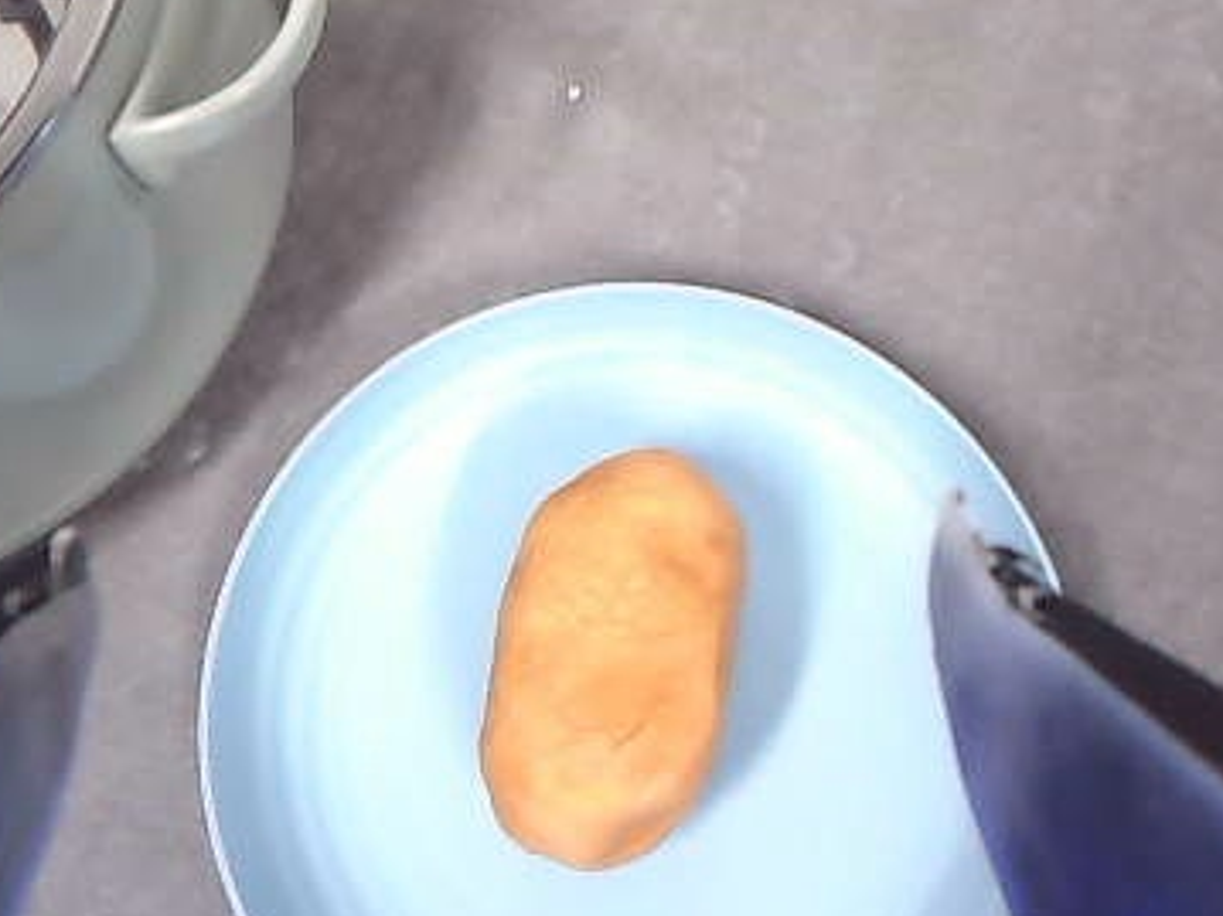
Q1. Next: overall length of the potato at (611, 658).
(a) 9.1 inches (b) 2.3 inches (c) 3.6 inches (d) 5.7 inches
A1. c

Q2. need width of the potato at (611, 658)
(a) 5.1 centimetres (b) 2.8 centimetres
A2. a

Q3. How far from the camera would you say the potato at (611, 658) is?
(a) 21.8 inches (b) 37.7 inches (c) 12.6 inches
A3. c

